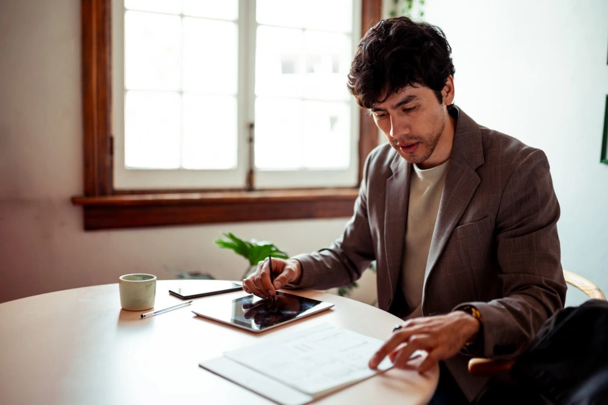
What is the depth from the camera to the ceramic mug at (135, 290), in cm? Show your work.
Edge pixels: (137, 273), (137, 311)
Real size across the view: about 8.9 cm
Apparent size = 311 - 273 = 38 px
Focal length: about 550 px
Distance = focal length * real size / apparent size = 550 * 8.9 / 38 = 128.8 cm
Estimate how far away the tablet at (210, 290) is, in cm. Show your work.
Edge pixels: (168, 292), (242, 284)
Real size across the view: about 20.0 cm
Apparent size = sqrt((242 - 168)^2 + (292 - 284)^2) = 74 px
Distance = focal length * real size / apparent size = 550 * 20.0 / 74 = 148.6 cm
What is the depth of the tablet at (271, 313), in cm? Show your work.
Edge pixels: (195, 314), (333, 304)
Real size across the view: about 32.4 cm
Apparent size = sqrt((333 - 195)^2 + (314 - 304)^2) = 138 px
Distance = focal length * real size / apparent size = 550 * 32.4 / 138 = 129.1 cm
